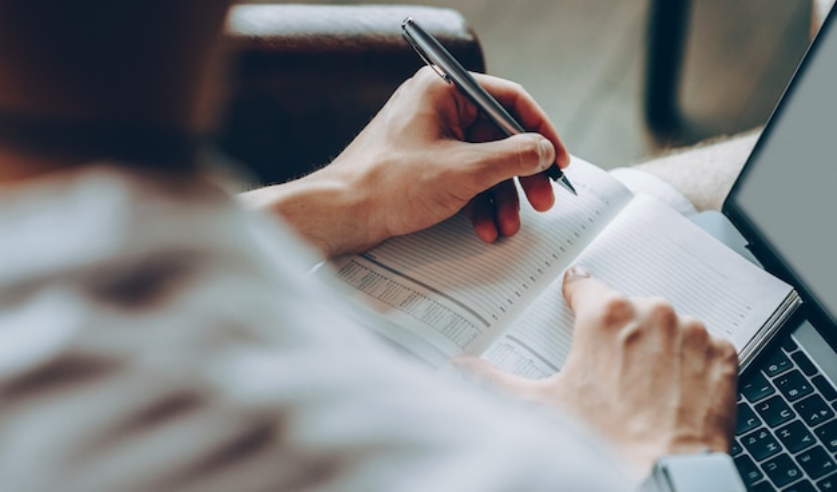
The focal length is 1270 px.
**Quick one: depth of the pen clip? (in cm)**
about 68.4 centimetres

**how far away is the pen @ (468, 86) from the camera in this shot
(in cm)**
about 66.8 centimetres

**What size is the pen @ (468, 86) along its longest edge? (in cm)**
about 12.8 centimetres

